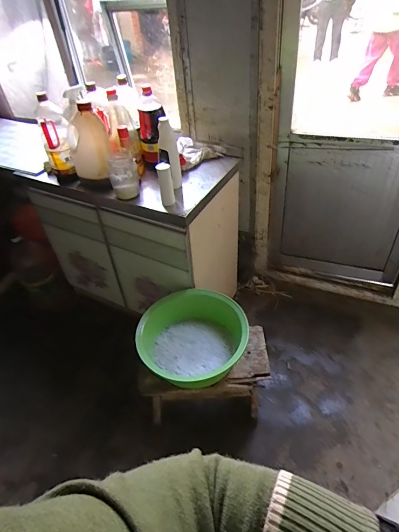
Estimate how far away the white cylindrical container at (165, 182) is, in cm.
105.3
